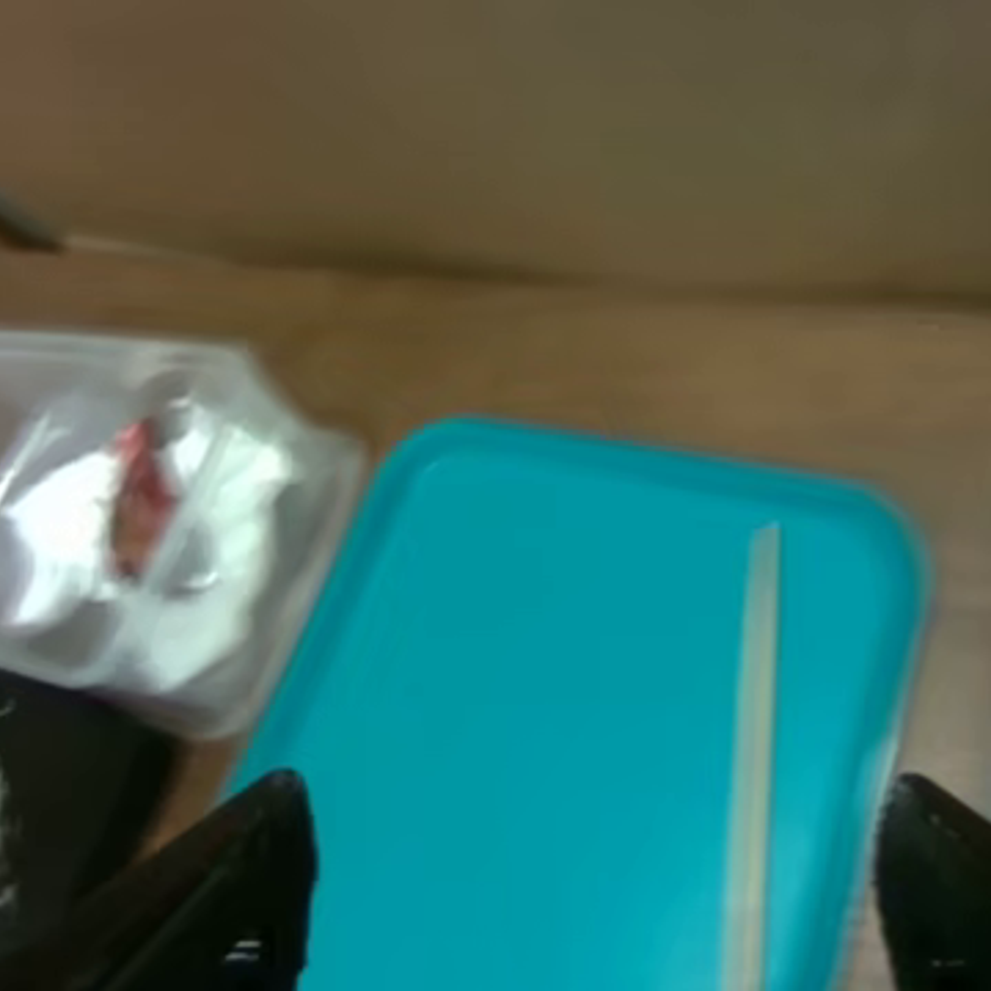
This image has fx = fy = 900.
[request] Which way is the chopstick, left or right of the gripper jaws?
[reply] right
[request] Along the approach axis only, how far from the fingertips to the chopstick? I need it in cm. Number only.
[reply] 25.6
